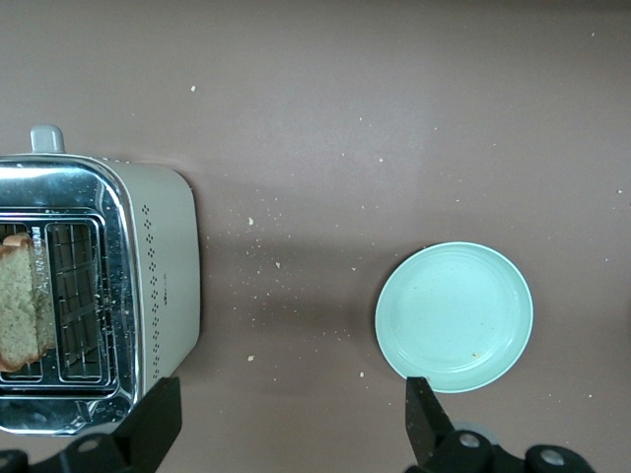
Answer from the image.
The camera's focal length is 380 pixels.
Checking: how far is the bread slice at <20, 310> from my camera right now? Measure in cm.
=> 30.4 centimeters.
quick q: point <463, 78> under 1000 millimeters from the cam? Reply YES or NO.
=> YES.
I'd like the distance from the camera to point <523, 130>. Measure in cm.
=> 46.8 centimeters.
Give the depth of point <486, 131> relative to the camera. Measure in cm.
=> 46.9 centimeters.
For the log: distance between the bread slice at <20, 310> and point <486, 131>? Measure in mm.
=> 513 millimeters.
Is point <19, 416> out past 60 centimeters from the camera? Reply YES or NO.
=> NO.
